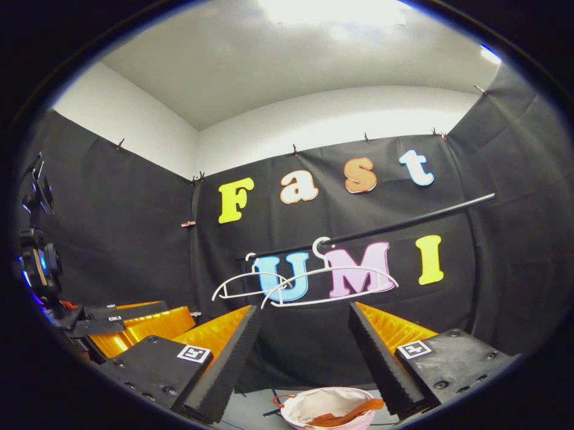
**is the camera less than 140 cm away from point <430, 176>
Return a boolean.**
True

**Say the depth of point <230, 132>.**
Somewhere near 202.5 cm.

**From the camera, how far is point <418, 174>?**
About 93.6 cm.

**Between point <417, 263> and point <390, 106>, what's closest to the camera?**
Point <417, 263> is closer to the camera.

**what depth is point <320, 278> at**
Maybe 92.8 cm.

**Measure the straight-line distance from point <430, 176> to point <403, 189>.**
Around 24.2 cm.

